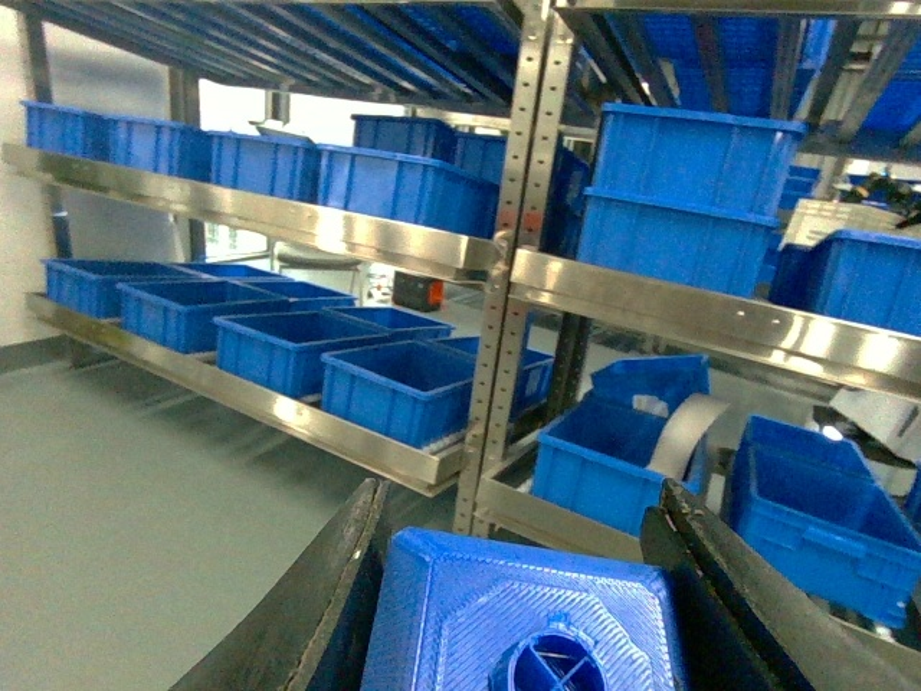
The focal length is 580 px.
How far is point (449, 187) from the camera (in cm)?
138.3
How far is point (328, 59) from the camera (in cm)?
214.1
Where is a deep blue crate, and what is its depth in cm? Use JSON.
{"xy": [468, 605], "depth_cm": 7.3}
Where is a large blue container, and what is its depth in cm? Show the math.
Pixel: (705, 248)
Endpoints: (670, 280), (682, 207)
Span in pixels = sqrt((682 - 670)**2 + (280 - 207)**2) = 74 px
Real span ~ 13.9 cm
Distance from the camera = focal length * real span / span in pixels = 580 * 13.9 / 74 = 108.9 cm
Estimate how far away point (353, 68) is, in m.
2.132
